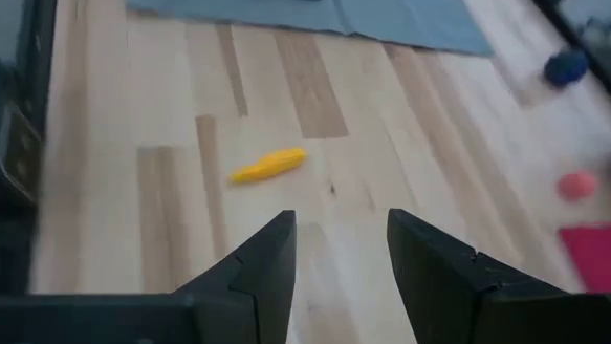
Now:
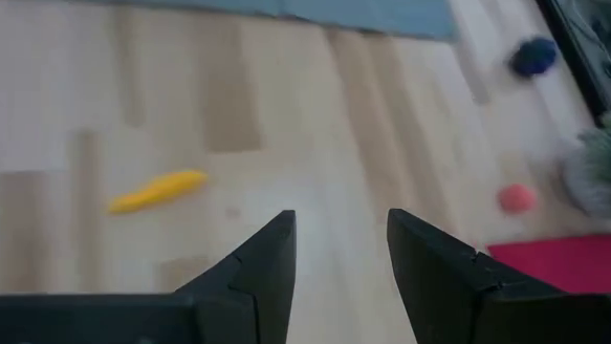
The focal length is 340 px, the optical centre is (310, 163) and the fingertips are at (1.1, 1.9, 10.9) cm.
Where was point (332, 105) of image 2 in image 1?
[400, 104]
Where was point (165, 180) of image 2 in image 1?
[271, 158]
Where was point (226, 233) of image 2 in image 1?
[327, 204]
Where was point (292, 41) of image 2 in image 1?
[359, 53]
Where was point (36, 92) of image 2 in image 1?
[164, 86]
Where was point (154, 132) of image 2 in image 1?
[259, 120]
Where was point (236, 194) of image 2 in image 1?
[330, 172]
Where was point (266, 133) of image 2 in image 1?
[350, 124]
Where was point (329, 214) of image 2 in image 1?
[413, 193]
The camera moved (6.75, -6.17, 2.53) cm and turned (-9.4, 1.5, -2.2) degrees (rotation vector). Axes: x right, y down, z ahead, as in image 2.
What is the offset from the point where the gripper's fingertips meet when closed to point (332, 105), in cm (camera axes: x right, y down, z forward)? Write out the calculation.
Match in image 1: (400, 104)
Lens distortion: small
Corrected for the turn = (400, 104) rotated by (9.4, -1.5, 2.2) degrees = (397, 48)
Shift in x = 397 - 332 = 65 px
Pixels from centre = 397 - 310 = 87 px
Depth = (focal length * move right - pixels from centre * move ahead) / shift = (340 * 6.75 - 87 * 2.53) / 65 = (2295 - 220.11) / 65 = 2074.89 / 65 = 31.9 cm
Right of the camera = (x - centre x) * depth / focal length = (332 - 310) * 31.9 / 340 = 2.1 cm
Down from the camera = (y - centre y) * depth / focal length = (105 - 163) * 31.9 / 340 = -5.4 cm
Offset = (right, down, depth) - fingertips = (2.1, -5.4, 31.9) - (1.1, 1.9, 10.9) = (1.0, -7.3, 21.0) cm
Between the fingers? no
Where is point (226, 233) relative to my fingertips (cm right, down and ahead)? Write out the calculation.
Match in image 1: (327, 204)
Lens distortion: small
Corrected for the turn = (327, 204) rotated by (9.4, -1.5, 2.2) degrees = (317, 148)
Shift in x = 317 - 226 = 91 px
Pixels from centre = 317 - 310 = 7 px
Depth = (focal length * move right - pixels from centre * move ahead) / shift = (340 * 6.75 - 7 * 2.53) / 91 = (2295 - 17.71) / 91 = 2277.29 / 91 = 25.0 cm
Right of the camera = (x - centre x) * depth / focal length = (226 - 310) * 25.0 / 340 = -6.2 cm
Down from the camera = (y - centre y) * depth / focal length = (233 - 163) * 25.0 / 340 = 5.1 cm
Offset = (right, down, depth) - fingertips = (-6.2, 5.1, 25.0) - (1.1, 1.9, 10.9) = (-7.3, 3.2, 14.1) cm
Between the fingers? no
